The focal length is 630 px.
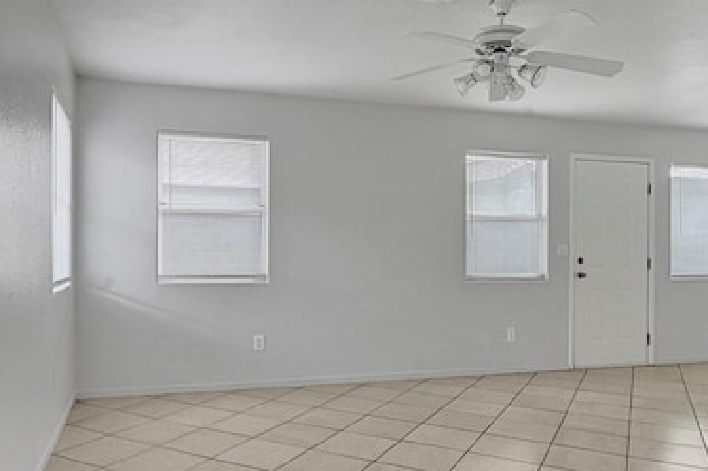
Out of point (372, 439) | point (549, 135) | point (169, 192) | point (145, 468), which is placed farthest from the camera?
point (549, 135)

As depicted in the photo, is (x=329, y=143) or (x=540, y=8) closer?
(x=540, y=8)

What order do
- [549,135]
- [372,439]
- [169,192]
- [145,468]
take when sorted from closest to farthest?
[145,468] → [372,439] → [169,192] → [549,135]

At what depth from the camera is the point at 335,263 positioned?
5.45 metres

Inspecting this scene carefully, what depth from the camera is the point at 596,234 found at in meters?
6.47

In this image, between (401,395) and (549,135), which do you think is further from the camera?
(549,135)

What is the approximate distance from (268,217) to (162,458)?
2.31 metres

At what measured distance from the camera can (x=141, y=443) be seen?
3.67 m

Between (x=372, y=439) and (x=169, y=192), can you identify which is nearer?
(x=372, y=439)

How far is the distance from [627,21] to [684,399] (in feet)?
10.3

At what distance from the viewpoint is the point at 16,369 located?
2.48m

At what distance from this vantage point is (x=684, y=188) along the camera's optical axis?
6915mm

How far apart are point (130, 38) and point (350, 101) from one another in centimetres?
217

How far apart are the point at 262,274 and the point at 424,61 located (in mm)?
2131

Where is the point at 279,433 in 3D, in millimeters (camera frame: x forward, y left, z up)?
(3946, 479, -1265)

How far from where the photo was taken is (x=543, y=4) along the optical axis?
131 inches

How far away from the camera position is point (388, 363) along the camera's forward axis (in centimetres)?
563

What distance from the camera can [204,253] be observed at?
200 inches

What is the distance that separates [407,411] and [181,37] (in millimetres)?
2993

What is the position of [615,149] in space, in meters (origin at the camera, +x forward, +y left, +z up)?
(6.54, -2.62, 0.86)

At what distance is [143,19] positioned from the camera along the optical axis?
11.6 ft

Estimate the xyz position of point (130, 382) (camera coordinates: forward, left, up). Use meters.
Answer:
(4.83, 1.78, -1.17)

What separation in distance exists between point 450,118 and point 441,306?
5.73 ft
